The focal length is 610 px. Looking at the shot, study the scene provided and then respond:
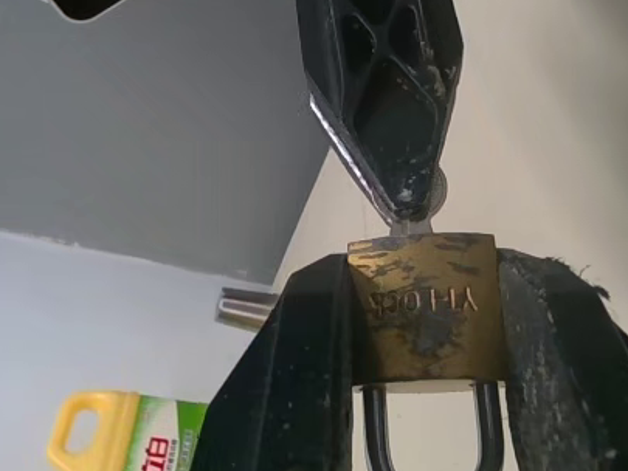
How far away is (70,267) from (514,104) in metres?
0.68

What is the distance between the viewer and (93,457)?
0.58 m

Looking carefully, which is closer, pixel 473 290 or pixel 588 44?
pixel 473 290

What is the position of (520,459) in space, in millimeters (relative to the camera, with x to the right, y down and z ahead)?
(29, 32, 84)

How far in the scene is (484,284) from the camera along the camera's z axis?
0.09m

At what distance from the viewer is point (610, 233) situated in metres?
0.20

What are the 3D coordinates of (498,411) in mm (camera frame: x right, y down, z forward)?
(28, 26, 89)

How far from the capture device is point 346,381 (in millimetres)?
71

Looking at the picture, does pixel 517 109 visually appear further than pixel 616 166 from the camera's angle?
Yes

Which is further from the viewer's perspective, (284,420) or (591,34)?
(591,34)

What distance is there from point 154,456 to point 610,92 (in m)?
0.51

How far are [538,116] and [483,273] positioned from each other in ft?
0.67

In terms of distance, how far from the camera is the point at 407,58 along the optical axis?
10.6 centimetres

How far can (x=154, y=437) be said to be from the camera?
59.0 centimetres

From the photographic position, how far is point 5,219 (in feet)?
2.65

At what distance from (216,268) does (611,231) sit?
2.330ft

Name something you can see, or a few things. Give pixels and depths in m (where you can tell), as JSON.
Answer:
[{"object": "brass padlock", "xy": [422, 310], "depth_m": 0.088}, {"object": "key", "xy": [417, 225]}]

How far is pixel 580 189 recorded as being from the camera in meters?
0.23
